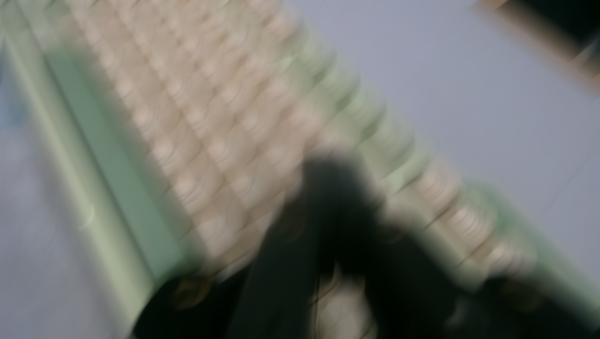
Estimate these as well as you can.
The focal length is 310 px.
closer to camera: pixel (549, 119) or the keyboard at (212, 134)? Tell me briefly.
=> The keyboard at (212, 134) is nearer the lens.
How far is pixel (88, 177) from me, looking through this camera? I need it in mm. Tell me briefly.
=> Roughly 118 millimeters from the viewpoint.
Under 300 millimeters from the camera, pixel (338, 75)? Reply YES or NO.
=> YES
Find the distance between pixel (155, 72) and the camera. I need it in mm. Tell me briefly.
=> 140 millimeters, roughly.
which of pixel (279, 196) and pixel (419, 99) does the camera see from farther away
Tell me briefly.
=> Pixel (419, 99) is the farther one.
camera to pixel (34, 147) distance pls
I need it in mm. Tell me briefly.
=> Looks like 141 millimeters.
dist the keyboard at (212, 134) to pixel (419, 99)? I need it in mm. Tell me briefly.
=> Around 153 millimeters, point to point.
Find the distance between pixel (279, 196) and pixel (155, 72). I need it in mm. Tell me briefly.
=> Straight line: 82 millimeters.
